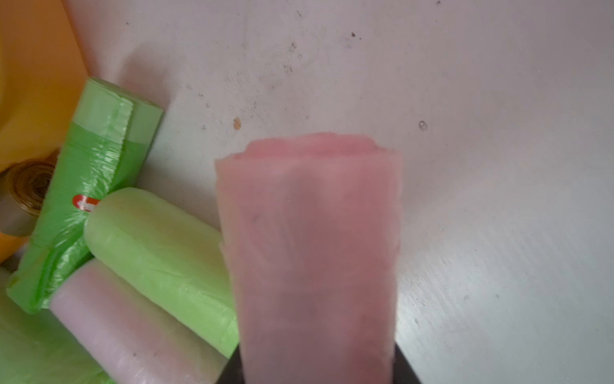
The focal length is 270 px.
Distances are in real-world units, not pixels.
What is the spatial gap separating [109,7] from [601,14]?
33.7cm

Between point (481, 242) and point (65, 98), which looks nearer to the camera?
point (481, 242)

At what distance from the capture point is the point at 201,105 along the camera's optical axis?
202 millimetres

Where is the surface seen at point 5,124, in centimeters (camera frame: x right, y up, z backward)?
(-18.2, 3.9, -16.6)

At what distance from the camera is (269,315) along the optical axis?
0.192 ft

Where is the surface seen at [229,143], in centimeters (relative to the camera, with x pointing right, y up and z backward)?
(-5.7, 3.3, -19.9)

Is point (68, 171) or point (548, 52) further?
point (68, 171)

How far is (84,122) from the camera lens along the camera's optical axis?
0.17m

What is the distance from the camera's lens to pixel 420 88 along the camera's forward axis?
0.559ft

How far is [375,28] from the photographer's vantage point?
174mm

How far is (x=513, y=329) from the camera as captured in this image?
6.57 inches

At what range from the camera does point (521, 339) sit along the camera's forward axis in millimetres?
166

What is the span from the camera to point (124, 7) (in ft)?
0.69

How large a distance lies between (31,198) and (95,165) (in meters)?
0.06

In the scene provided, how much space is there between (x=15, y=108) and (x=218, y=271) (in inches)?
5.99

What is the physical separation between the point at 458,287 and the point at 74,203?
25.4 cm

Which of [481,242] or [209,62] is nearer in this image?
[481,242]

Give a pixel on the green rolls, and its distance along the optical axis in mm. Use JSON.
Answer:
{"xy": [158, 236], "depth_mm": 169}
